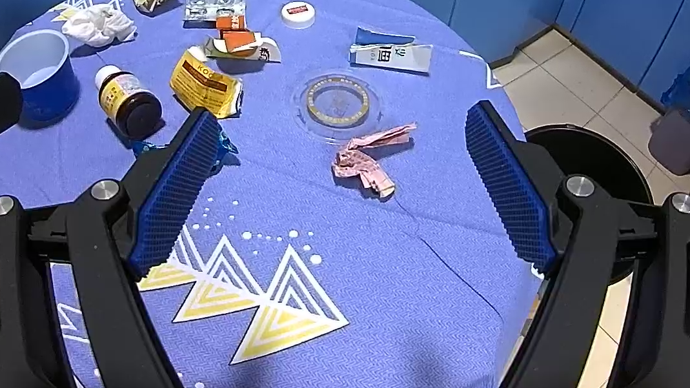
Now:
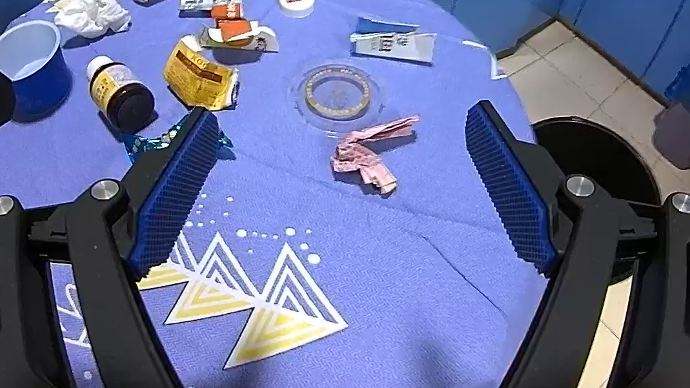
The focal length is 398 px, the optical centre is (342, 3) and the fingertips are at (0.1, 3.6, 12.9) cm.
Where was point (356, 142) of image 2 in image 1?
[356, 149]
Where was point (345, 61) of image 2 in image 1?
[344, 71]
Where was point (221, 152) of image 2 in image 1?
[225, 158]
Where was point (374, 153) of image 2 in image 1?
[373, 159]
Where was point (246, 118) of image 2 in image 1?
[250, 125]
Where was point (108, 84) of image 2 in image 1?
[117, 93]
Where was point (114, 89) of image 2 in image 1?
[123, 97]
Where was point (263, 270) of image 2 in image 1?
[267, 270]
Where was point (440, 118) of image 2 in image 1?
[438, 124]
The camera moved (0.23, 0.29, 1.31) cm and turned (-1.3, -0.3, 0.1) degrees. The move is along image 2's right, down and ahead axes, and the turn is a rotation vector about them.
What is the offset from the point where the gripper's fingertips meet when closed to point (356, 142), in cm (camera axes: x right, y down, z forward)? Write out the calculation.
Match in image 1: (356, 149)
Lens distortion: small
Without the rotation = (356, 149) rotated by (1.3, 0.3, -0.1) degrees = (358, 139)
Disparity in y = 139 − 142 = -3 px, too small to triangulate
Depth ≈ 30.2 cm
Right of the camera ≈ 1.2 cm
Down from the camera ≈ 11.0 cm
Offset = (right, down, depth) − fingertips = (1.2, 11.0, 30.2) − (0.1, 3.6, 12.9) = (1.1, 7.4, 17.3) cm
Between the fingers? no
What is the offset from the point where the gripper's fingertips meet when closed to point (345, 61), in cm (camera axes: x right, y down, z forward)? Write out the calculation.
Match in image 1: (344, 71)
Lens distortion: small
Without the rotation = (344, 71) rotated by (1.3, 0.3, -0.1) degrees = (346, 62)
Disparity in x = 346 − 345 = 1 px, too small to triangulate
Depth ≈ 38.3 cm
Right of the camera = (x − centre x) × depth / focal length = (345 − 342) × 38.3 / 398 = 0.3 cm
Down from the camera = (y − centre y) × depth / focal length = (61 − 3) × 38.3 / 398 = 5.6 cm
Offset = (right, down, depth) − fingertips = (0.3, 5.6, 38.3) − (0.1, 3.6, 12.9) = (0.2, 2.0, 25.4) cm
Between the fingers? no
